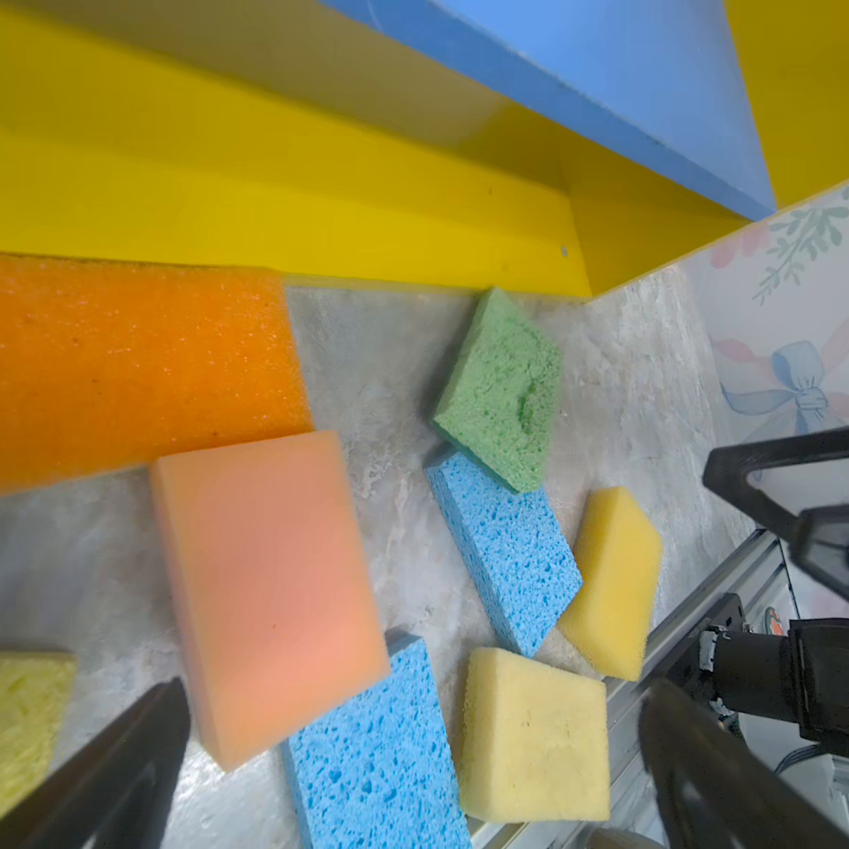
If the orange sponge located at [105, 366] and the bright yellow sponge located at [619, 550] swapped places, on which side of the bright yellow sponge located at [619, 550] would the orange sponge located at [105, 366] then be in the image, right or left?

right

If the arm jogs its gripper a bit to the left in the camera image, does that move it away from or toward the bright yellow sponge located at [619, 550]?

away from

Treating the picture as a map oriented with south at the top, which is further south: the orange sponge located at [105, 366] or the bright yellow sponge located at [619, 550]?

the orange sponge

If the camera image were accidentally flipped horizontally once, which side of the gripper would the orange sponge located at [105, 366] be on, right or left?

right

